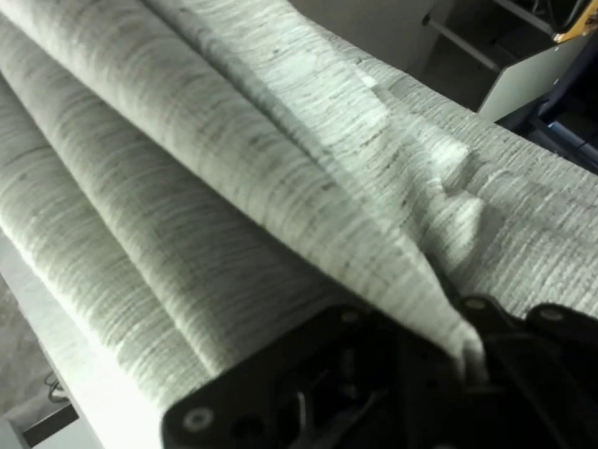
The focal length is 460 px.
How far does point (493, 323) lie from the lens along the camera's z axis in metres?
0.114

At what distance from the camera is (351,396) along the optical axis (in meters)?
0.121

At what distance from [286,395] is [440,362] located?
0.033 meters

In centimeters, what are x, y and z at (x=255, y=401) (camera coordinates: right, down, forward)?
(-0.8, 3.5, 9.1)

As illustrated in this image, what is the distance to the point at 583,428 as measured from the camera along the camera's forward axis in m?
0.071

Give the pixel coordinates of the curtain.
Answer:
[328, 206]

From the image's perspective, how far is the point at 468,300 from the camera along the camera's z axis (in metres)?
0.125

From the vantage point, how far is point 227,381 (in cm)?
9.6

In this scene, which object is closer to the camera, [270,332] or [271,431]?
[271,431]

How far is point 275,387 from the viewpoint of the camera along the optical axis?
9.4 cm

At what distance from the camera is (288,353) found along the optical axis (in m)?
0.104

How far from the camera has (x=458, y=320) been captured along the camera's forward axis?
10.8 cm

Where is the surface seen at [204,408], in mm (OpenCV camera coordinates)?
(-18, 36, 89)

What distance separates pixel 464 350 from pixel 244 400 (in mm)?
51

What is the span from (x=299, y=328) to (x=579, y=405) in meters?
0.062
